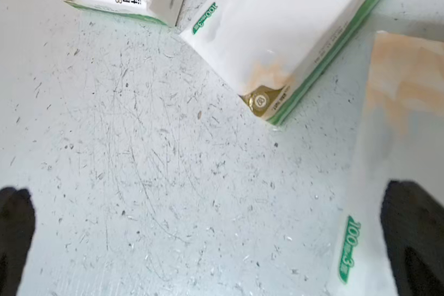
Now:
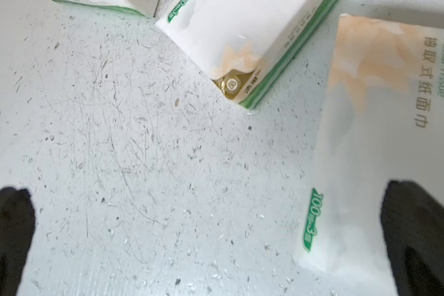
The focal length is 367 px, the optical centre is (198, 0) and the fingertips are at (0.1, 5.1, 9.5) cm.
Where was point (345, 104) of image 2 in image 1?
[383, 128]
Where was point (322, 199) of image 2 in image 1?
[359, 229]
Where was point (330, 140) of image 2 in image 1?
[368, 165]
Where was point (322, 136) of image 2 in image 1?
[359, 160]
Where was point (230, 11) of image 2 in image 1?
[258, 24]
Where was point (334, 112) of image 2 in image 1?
[371, 136]
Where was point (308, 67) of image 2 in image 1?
[337, 83]
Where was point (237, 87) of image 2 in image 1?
[265, 104]
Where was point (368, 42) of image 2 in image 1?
[408, 62]
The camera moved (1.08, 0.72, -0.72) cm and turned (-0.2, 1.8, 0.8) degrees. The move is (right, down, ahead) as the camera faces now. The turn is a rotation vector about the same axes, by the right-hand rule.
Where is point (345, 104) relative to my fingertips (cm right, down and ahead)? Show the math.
Match in image 1: (383, 128)
Lens distortion: small
Without the rotation = (383, 128) rotated by (0.2, -1.8, -0.8) degrees = (370, 122)
Disparity in x = 370 − 345 = 25 px
Pixels from centre = 370 − 198 = 172 px
Depth = (focal length × move right − pixels from centre × move ahead) ÷ disparity = (367 × 1.08 − 172 × (-0.72)) ÷ 25 = (396.36 − (-123.84)) ÷ 25 = 520.2 ÷ 25 = 20.8 cm
Right of the camera ≈ 8.3 cm
Down from the camera ≈ 5.5 cm
From the fingertips = (right, down, depth) − fingertips = (8.3, 5.5, 20.8) − (0.1, 5.1, 9.5) = (8.2, 0.4, 11.3) cm
Between the fingers? no
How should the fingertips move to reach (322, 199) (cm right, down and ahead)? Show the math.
Match in image 1: (359, 229)
Lens distortion: small
Without the rotation = (359, 229) rotated by (0.2, -1.8, -0.8) degrees = (348, 222)
Disparity in x = 348 − 322 = 26 px
Pixels from centre = 348 − 198 = 150 px
Depth = (focal length × move right − pixels from centre × move ahead) ÷ disparity = (367 × 1.08 − 150 × (-0.72)) ÷ 26 = (396.36 − (-108)) ÷ 26 = 504.36 ÷ 26 = 19.4 cm
Right of the camera ≈ 6.6 cm
Down from the camera ≈ 9.8 cm
From the fingertips = (right, down, depth) − fingertips = (6.6, 9.8, 19.4) − (0.1, 5.1, 9.5) = (6.5, 4.7, 9.9) cm
Between the fingers? no
